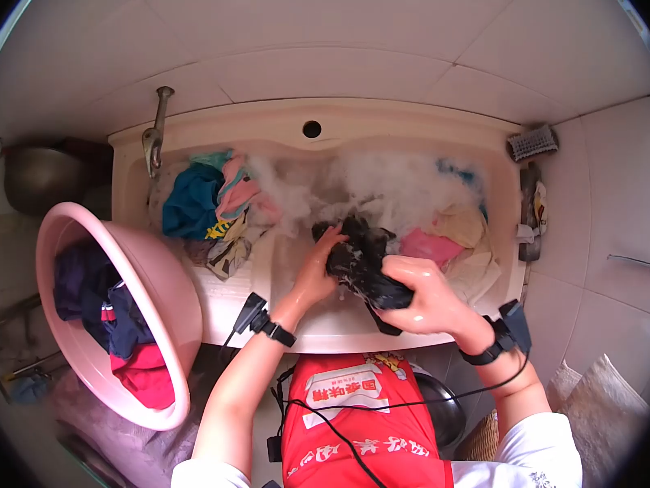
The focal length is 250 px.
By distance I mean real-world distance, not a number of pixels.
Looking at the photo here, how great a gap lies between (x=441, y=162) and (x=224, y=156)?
18.93 inches

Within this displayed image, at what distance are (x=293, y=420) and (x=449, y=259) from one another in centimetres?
52.9

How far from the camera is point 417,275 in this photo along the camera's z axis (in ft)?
0.769

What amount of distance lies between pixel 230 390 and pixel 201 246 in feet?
1.051

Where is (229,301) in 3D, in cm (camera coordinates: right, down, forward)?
(-20.3, 12.4, 49.6)

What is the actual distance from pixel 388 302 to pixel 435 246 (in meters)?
0.352

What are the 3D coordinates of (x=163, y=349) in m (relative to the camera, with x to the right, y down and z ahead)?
(-0.206, 0.138, 0.251)

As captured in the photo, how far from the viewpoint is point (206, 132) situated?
0.410 meters

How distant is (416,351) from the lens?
127.7 cm

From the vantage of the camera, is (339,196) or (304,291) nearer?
(304,291)

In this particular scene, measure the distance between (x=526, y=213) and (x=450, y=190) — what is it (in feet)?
0.651

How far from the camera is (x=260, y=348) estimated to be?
1.136ft

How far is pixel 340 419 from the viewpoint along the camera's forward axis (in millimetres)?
431

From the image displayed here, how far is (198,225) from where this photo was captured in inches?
18.59

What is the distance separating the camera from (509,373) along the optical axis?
233 millimetres

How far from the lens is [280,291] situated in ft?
1.835

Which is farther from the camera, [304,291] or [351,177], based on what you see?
[351,177]

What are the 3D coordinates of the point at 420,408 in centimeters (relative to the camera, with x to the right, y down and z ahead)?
(21.4, 37.8, 44.6)

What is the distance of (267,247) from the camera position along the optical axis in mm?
546

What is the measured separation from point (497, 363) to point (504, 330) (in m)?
0.055
